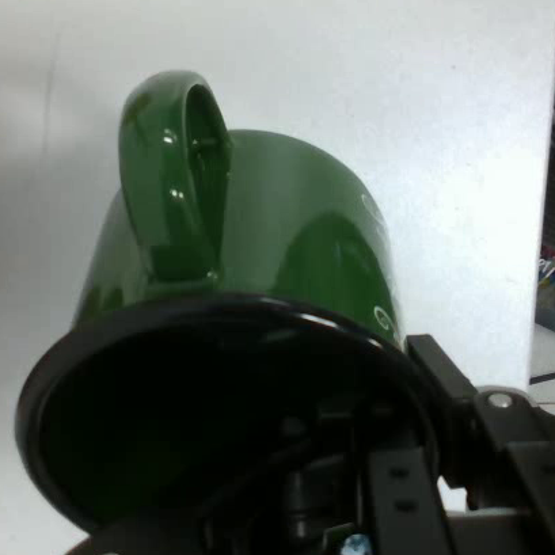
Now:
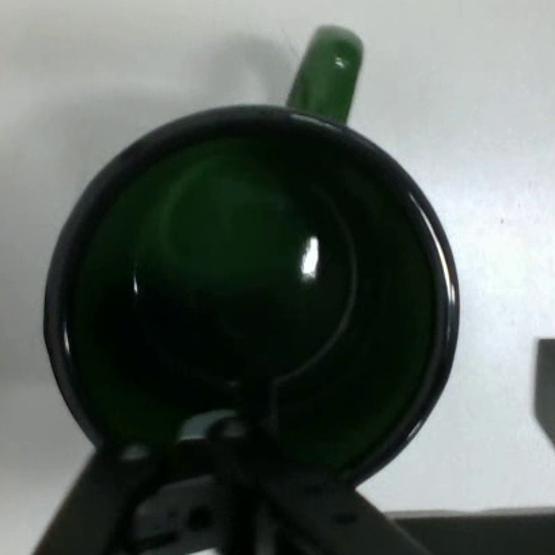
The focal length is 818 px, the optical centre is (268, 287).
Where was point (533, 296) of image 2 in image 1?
[489, 139]
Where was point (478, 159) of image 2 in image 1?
[431, 9]
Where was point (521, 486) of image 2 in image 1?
[485, 321]
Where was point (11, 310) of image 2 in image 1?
[1, 172]
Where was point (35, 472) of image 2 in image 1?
[34, 326]
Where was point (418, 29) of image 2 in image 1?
out of view
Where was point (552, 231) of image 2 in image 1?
[504, 76]
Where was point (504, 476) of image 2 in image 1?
[468, 313]
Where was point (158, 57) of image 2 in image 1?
out of view
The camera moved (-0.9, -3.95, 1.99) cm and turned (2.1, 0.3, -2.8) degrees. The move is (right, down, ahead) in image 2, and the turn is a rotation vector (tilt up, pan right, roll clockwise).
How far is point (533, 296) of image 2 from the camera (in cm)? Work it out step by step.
In image 1: (489, 139)
Lens distortion: small
With the camera's turn undone = (489, 139) rotated by (-2.1, -0.3, 2.8) degrees = (489, 181)
Shift in y = 181 − 296 = -115 px
Pixels from centre = 181 − 287 = -106 px
Depth = (focal length × move down − pixels from centre × move ahead) / shift = (818 × (-3.95) − (-106) × 1.99) / (-115) = (-3231.1 − (-210.94)) / (-115) = -3020.16 / (-115) = 26.3 cm
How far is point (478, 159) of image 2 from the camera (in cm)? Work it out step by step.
In image 1: (431, 9)
Lens distortion: small
With the camera's turn undone = (431, 9) rotated by (-2.1, -0.3, 2.8) degrees = (437, 50)
Shift in y = 50 − 159 = -109 px
Pixels from centre = 50 − 287 = -237 px
Depth = (focal length × move down − pixels from centre × move ahead) / shift = (818 × (-3.95) − (-237) × 1.99) / (-109) = (-3231.1 − (-471.63)) / (-109) = -2759.47 / (-109) = 25.3 cm
